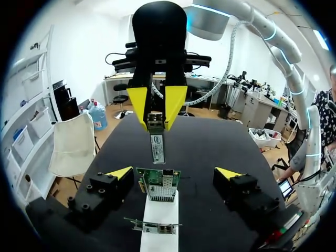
### I want to know how far the optical module near (158, 142) is from the camera.
0.124 m

### I want to know how far pixel (181, 162) is from the camera.
0.344 m

### I want to know how far pixel (225, 167) is from the camera.
0.328 m

### I want to know how far pixel (252, 85) is from the camera.
1.517 m

### I want to know how far pixel (160, 174) is from the camera.
0.154 m

### I want to know how far pixel (136, 194) is from the camera.
0.240 m

